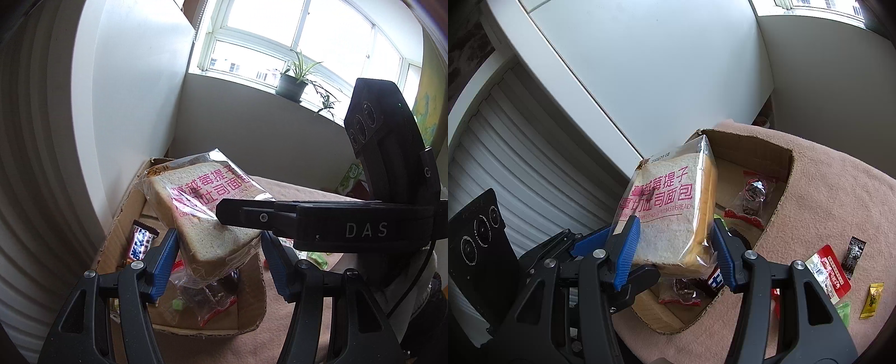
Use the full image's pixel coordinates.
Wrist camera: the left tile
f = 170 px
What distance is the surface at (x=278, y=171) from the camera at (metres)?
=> ~0.933 metres
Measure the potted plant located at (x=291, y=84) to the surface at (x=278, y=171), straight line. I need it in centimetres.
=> ~48.0 centimetres
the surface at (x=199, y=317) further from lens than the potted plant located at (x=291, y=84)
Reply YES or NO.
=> NO
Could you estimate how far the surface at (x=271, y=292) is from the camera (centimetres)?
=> ~20.3 centimetres
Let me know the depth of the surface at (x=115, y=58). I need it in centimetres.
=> ~14.0 centimetres
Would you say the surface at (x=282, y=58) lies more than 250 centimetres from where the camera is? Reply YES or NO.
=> NO
